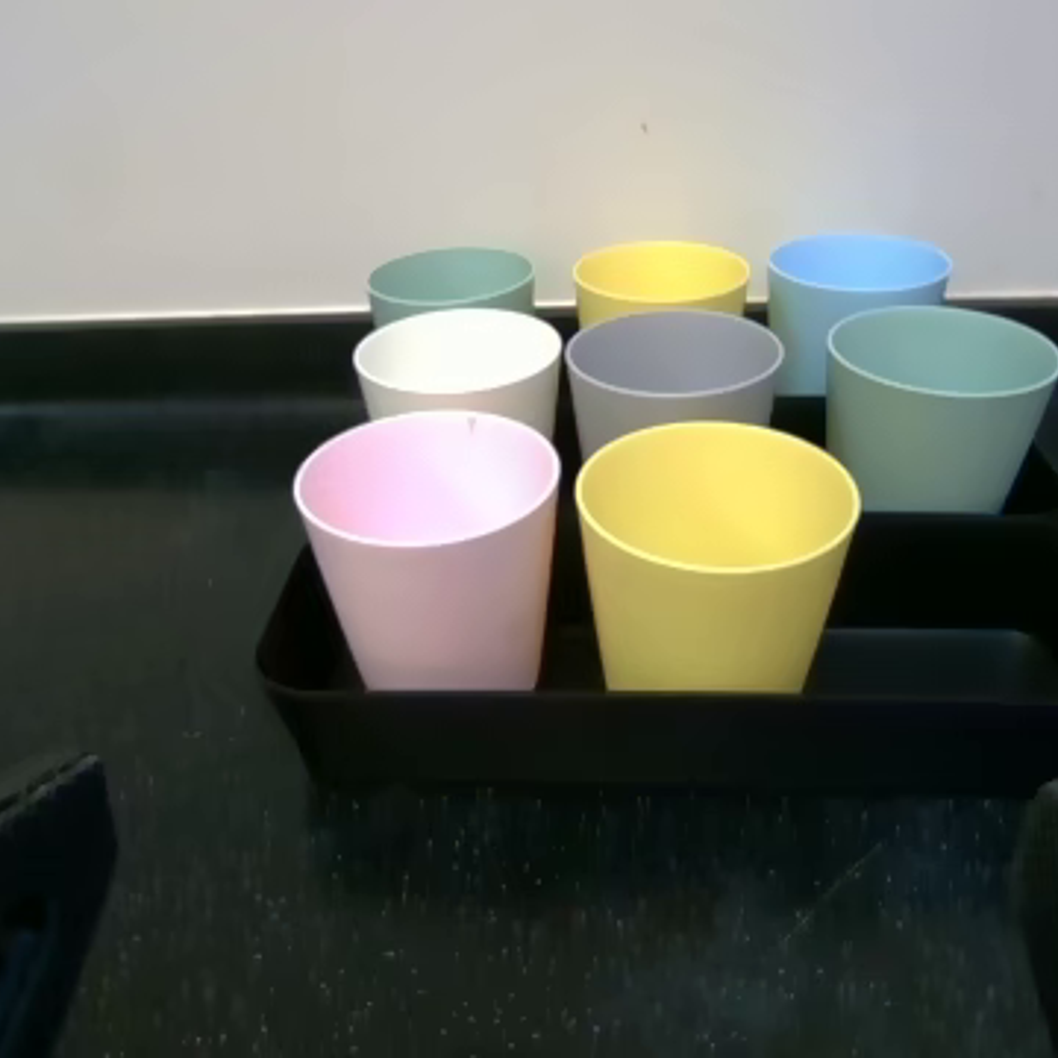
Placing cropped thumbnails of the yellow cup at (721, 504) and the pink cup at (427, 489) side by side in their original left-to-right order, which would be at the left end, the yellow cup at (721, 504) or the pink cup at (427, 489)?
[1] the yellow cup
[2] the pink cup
2
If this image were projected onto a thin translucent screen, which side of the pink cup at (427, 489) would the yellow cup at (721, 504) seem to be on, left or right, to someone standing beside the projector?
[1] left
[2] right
2
